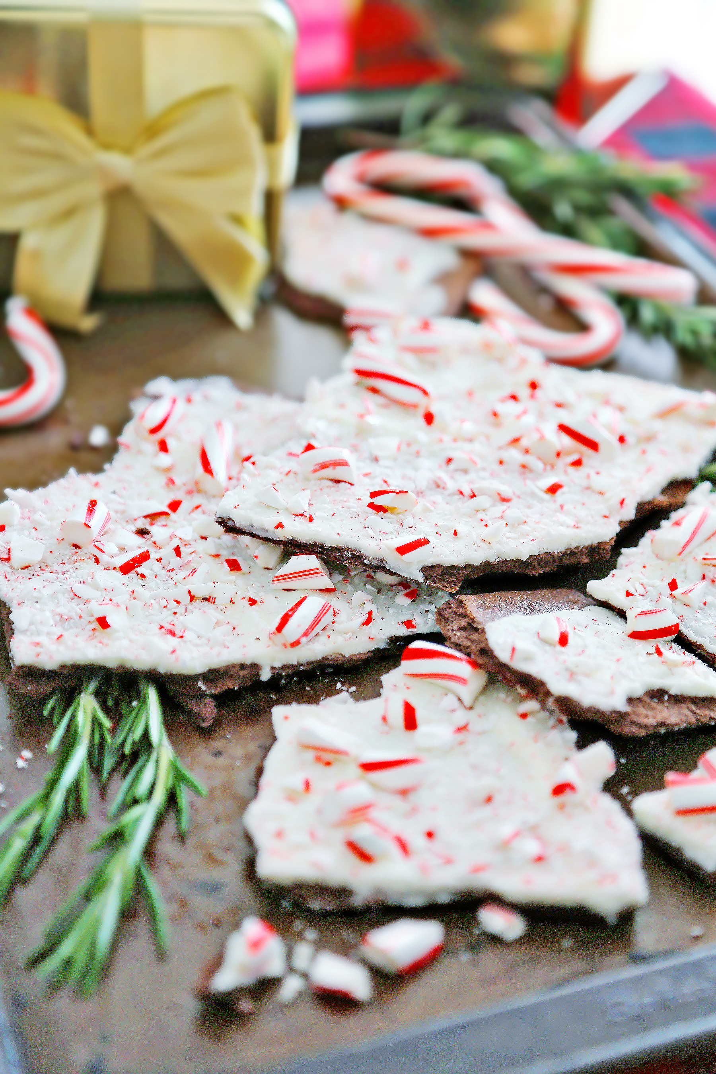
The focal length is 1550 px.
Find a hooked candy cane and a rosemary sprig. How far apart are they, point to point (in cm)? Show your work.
Hooked candy cane: at (504, 244), depth ≈ 56.5 cm
Rosemary sprig: at (126, 854), depth ≈ 36.5 cm
Gap in the image plane ≈ 21.1 cm
Depth gap = 56.5 − 36.5 = 20.0 cm
Total distance = √(gap in the image plane² + depth gap²) = √(21.1² + 20.0²) = 29.1 cm
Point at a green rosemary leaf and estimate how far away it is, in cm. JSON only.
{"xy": [154, 909], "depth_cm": 36.1}
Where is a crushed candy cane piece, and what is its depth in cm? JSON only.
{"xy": [444, 669], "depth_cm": 39.6}
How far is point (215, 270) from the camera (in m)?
0.545
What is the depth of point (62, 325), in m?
0.537
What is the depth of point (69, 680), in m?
0.400
